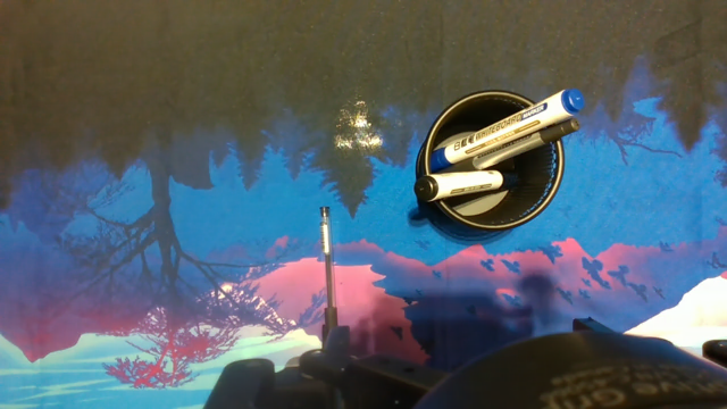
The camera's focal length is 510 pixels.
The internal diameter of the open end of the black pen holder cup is 8.4 centimeters.
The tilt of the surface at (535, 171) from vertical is 1°.
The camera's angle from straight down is 1°.
